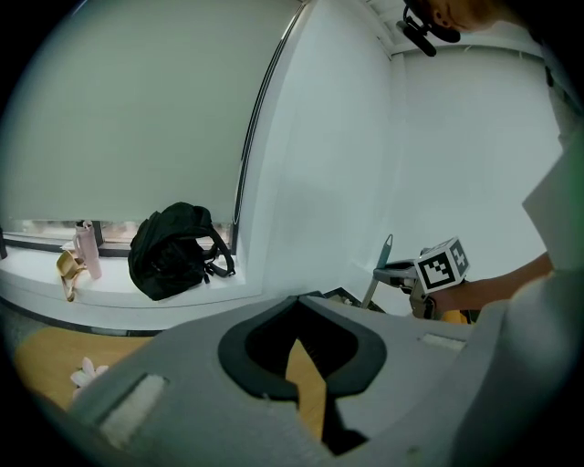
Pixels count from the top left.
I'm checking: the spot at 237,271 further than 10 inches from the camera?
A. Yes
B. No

A

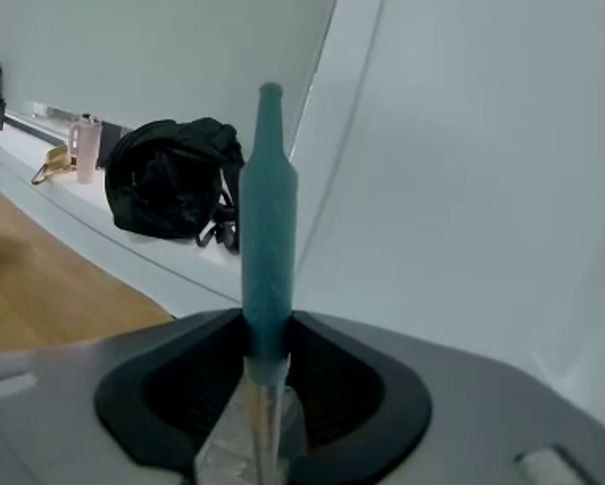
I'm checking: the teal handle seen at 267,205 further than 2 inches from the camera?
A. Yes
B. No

A

